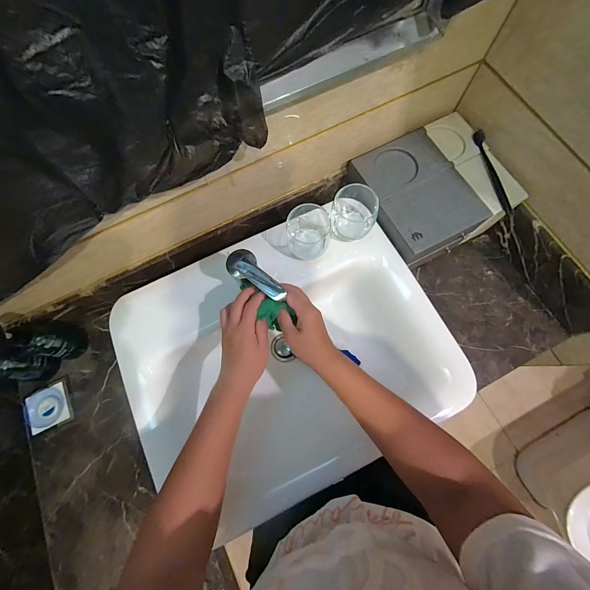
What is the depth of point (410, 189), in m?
0.51
